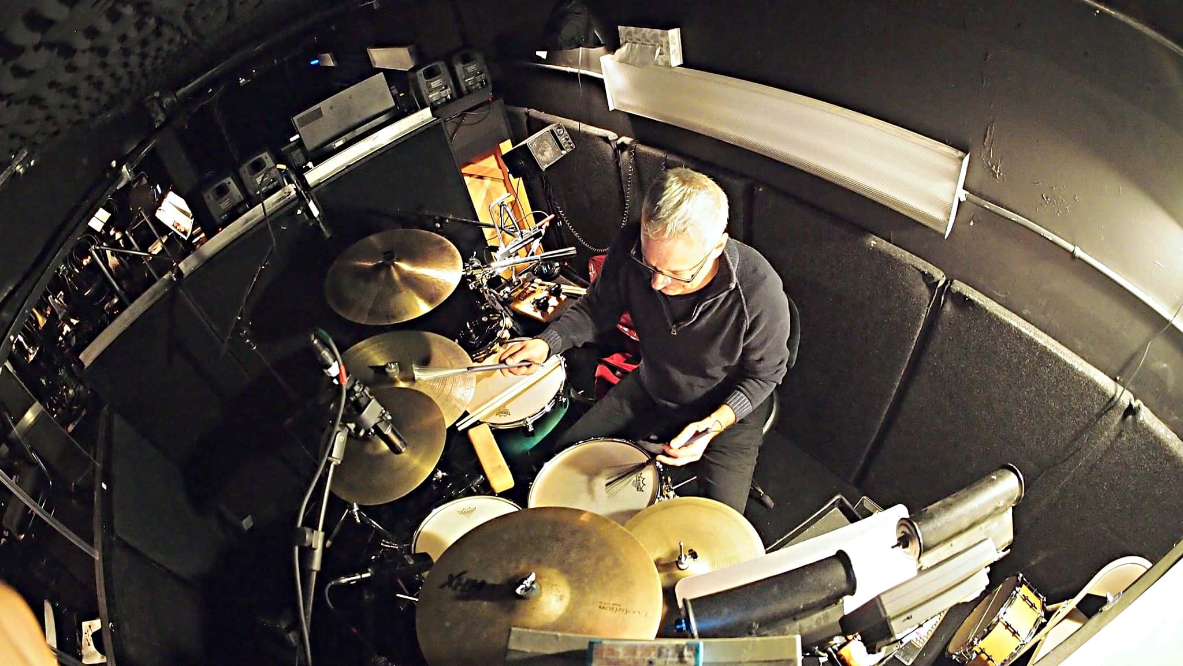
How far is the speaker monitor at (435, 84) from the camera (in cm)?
297.7
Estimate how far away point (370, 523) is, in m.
2.340
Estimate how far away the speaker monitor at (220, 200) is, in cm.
242.6
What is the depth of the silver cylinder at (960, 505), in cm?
89.0
